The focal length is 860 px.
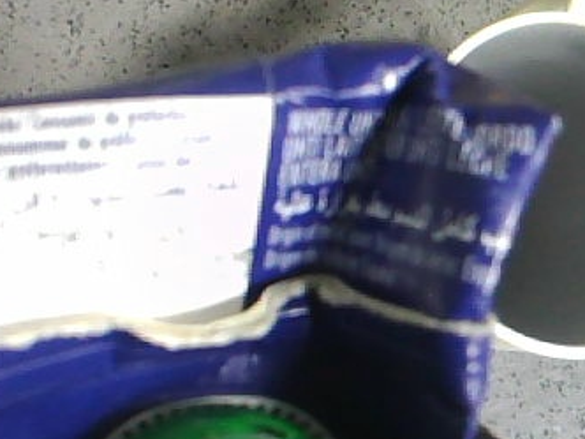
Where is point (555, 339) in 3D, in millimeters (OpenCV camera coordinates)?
(66, 30, 223)

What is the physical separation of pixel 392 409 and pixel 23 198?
0.134ft

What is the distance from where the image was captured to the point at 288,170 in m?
0.079

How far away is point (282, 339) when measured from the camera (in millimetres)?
87

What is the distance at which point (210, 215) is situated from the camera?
76mm

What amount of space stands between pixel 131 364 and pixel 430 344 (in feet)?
0.089

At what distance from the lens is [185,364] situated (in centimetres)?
8.2

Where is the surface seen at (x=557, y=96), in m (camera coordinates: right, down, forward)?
(0.075, -0.035, 0.252)

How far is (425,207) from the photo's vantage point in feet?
0.254

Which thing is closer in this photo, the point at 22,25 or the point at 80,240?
the point at 80,240

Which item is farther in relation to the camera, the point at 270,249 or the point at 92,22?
the point at 92,22

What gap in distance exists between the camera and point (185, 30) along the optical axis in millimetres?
300

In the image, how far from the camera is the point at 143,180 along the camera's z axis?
7.1 cm

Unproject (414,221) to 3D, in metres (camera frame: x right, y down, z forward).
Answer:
(0.011, 0.000, 0.078)

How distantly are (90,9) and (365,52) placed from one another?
23.0cm

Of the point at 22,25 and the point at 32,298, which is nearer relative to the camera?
the point at 32,298

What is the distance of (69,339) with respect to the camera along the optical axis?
73mm

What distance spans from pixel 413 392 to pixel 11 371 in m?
0.036

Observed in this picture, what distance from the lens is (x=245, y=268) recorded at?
8.1 cm

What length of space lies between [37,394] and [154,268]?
0.048 ft
